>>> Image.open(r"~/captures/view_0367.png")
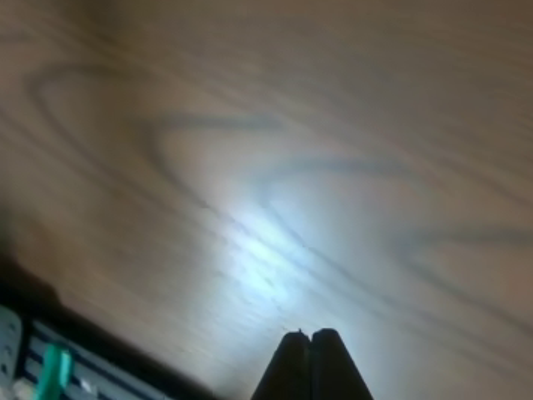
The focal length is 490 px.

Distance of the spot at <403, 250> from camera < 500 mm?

Yes

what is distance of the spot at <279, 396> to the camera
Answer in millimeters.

69 mm

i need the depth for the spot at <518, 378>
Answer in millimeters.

272 mm

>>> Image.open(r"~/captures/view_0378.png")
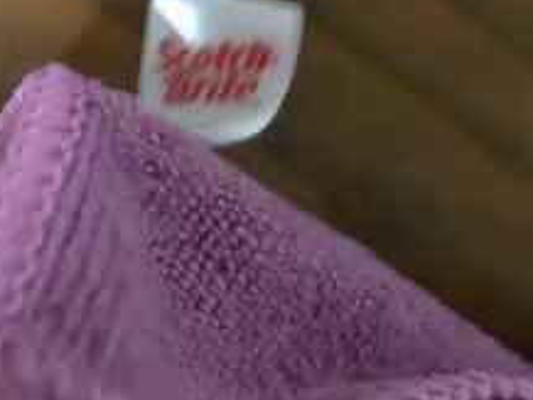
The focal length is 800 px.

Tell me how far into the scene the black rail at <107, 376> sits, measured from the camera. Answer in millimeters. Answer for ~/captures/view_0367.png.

375 mm

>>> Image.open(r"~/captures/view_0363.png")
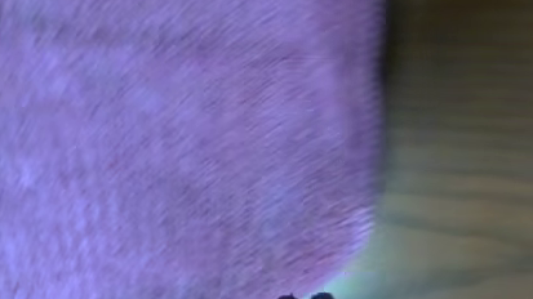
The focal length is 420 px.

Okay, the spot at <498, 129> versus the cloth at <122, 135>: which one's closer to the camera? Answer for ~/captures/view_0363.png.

The spot at <498, 129>

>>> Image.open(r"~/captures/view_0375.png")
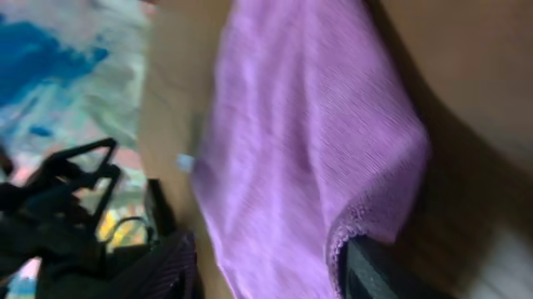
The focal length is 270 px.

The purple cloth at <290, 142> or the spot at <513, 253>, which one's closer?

The spot at <513, 253>

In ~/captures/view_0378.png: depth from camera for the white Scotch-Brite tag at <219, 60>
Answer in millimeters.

107 mm

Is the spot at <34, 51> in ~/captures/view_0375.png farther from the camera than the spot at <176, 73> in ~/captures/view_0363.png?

Yes

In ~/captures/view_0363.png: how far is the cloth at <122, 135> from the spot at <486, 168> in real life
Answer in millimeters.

128 mm

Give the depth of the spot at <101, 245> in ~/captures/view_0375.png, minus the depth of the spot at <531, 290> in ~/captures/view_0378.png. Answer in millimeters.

211 mm

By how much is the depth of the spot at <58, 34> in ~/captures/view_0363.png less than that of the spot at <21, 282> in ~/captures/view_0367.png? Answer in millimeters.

275 mm

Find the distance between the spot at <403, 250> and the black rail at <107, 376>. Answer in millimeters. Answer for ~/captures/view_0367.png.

241 mm

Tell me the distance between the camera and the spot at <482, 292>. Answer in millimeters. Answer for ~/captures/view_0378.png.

132 mm

